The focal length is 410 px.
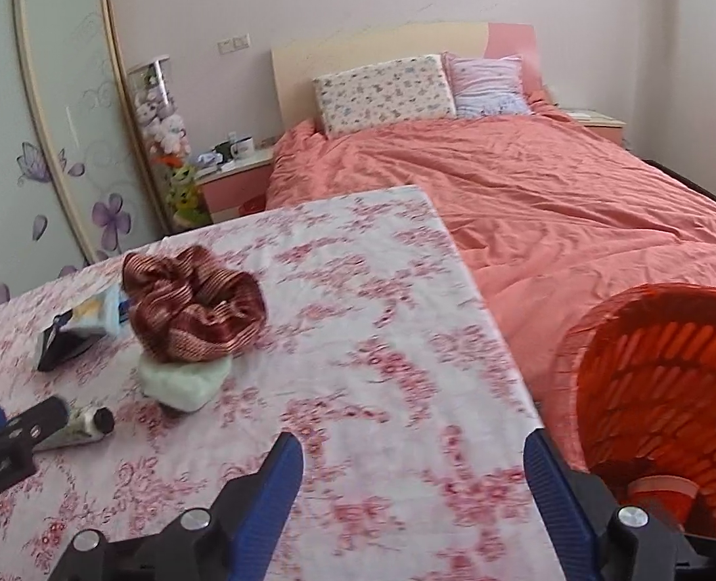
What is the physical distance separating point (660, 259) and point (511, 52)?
1.853 meters

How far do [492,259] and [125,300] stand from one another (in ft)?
2.186

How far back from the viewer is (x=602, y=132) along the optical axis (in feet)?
6.364

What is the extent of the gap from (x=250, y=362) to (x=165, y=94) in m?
2.183

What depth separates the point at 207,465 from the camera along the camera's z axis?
0.642 feet

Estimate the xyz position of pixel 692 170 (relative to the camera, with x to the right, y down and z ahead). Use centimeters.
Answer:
(226.0, -94.7, 201.8)

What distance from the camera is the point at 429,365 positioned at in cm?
22.8

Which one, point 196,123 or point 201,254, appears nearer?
point 201,254

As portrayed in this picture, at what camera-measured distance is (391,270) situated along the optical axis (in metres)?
0.320

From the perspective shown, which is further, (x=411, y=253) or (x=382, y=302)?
(x=411, y=253)

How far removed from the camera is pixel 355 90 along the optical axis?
1880 millimetres

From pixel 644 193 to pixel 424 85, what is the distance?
4.205 ft

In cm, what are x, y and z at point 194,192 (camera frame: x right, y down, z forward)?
(-93.7, -57.5, 213.4)

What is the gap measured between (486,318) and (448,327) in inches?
1.04

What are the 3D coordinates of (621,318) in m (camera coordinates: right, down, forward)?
(0.190, 0.016, 0.249)

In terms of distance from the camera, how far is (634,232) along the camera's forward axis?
80.8cm

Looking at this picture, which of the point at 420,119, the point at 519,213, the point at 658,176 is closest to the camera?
the point at 519,213

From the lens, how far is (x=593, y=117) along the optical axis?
6.682ft

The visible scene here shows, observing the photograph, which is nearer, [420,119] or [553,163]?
[553,163]

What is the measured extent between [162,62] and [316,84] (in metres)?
0.904

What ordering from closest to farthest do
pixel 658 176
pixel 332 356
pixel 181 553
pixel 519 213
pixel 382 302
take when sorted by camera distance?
1. pixel 181 553
2. pixel 332 356
3. pixel 382 302
4. pixel 519 213
5. pixel 658 176

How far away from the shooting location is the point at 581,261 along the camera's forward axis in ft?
2.374

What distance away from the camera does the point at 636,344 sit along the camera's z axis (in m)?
0.272
